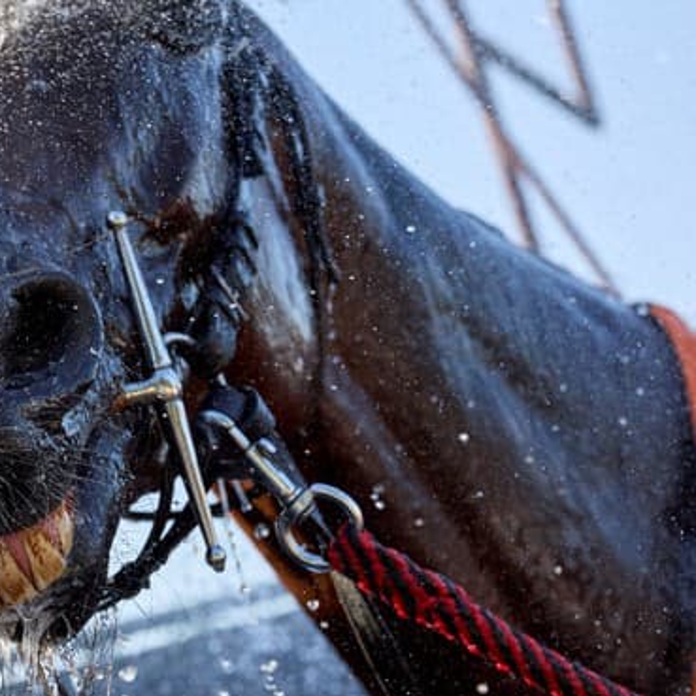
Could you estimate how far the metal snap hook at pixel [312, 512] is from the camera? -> 86.1 cm
